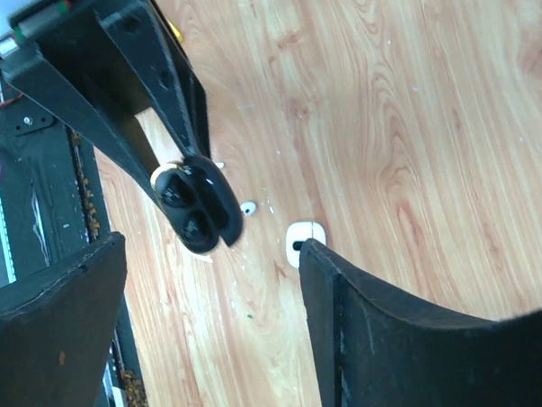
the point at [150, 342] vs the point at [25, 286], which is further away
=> point at [150, 342]
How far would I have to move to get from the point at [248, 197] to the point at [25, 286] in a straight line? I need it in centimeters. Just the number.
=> 39.3
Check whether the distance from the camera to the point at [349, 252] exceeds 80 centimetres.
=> no
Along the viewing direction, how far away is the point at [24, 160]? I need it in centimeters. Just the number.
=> 49.6
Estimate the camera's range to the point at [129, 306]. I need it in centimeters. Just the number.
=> 48.5
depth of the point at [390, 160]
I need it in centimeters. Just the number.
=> 46.9
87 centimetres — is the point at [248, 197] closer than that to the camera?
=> yes
